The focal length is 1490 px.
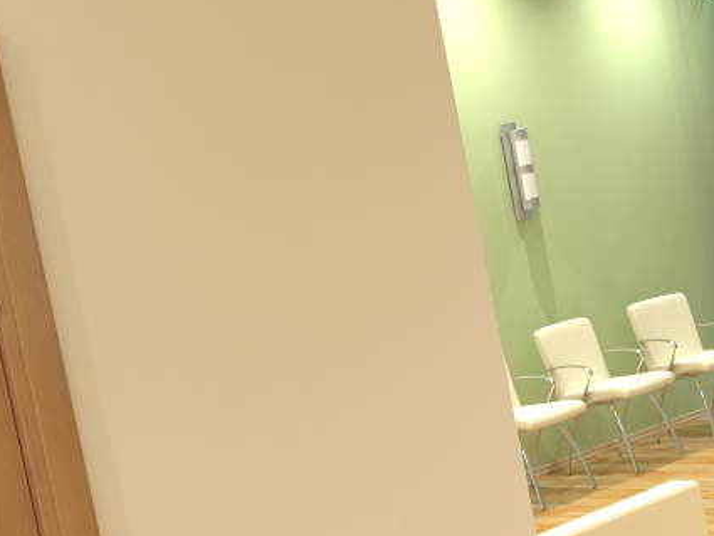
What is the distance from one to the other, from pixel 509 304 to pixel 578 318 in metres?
0.48

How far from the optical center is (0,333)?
265 centimetres

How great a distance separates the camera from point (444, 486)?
320 centimetres

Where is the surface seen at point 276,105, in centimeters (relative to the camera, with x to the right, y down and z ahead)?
(-16, -33, 304)

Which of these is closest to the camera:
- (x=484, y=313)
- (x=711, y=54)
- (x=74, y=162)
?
(x=74, y=162)

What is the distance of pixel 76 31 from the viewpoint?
2.80 m

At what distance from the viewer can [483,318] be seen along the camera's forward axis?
10.9ft

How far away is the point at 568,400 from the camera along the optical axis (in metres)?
8.22

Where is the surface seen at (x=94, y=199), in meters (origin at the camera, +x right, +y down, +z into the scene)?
(-0.47, -0.12, 2.78)

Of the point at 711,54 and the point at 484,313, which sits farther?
the point at 711,54

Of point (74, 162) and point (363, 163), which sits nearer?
point (74, 162)

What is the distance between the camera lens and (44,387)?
2.67 meters

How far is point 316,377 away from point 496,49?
6.23 meters

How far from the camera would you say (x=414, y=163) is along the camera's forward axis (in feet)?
10.6

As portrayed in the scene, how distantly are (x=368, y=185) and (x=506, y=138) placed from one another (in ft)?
19.3

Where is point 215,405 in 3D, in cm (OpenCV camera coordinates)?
(-27, 26, 289)

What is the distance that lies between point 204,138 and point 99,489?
27.5 inches

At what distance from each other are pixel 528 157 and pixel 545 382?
1368mm

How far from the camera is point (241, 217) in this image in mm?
2963

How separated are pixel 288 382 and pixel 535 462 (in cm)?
576

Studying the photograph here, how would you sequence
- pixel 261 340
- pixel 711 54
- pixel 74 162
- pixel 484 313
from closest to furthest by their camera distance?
1. pixel 74 162
2. pixel 261 340
3. pixel 484 313
4. pixel 711 54

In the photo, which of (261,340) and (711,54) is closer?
(261,340)

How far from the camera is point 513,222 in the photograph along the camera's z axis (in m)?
8.95
